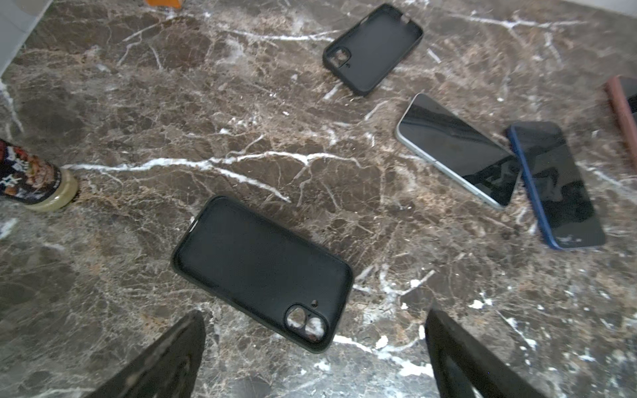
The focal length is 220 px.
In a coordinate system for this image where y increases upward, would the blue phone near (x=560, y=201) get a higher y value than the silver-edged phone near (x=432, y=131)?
no
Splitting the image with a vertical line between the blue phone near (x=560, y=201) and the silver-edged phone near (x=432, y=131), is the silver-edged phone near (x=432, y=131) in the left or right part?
left
